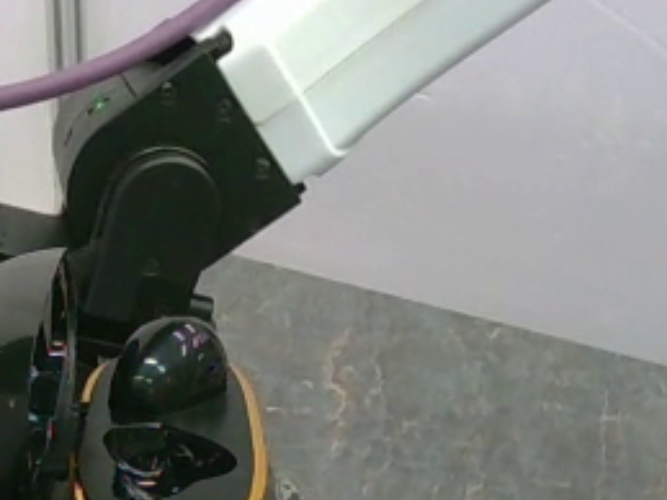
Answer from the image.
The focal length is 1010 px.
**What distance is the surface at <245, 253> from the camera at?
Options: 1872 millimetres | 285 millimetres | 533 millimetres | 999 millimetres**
999 millimetres

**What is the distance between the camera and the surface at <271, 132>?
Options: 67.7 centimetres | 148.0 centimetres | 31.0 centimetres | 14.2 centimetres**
31.0 centimetres

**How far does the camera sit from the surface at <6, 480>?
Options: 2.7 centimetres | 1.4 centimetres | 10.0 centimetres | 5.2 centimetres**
10.0 centimetres

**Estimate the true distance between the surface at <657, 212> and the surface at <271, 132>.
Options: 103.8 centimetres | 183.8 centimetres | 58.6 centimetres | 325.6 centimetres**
58.6 centimetres

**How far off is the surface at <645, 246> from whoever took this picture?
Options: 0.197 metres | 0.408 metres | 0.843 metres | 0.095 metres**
0.843 metres

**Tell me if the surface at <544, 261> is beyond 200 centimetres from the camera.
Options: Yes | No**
No

